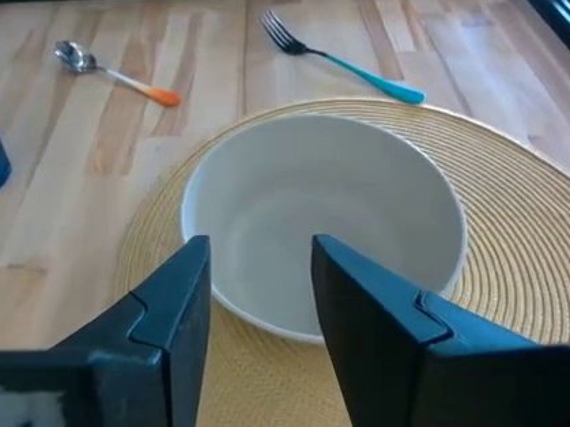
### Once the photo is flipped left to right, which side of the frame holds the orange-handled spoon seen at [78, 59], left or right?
right

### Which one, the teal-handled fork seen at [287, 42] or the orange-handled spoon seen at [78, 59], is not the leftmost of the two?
the teal-handled fork

